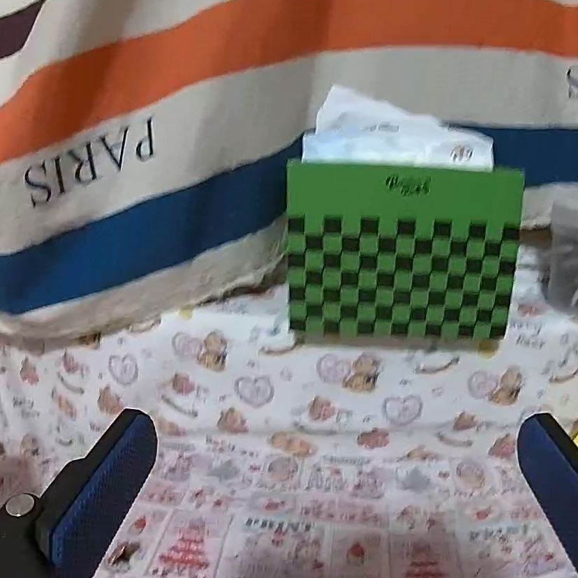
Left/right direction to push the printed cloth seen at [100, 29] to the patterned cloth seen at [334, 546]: right.
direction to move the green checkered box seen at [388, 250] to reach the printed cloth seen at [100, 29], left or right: left
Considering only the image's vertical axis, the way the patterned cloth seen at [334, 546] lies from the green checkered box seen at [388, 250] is down.
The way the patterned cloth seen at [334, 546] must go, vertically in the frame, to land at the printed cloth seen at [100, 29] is up.
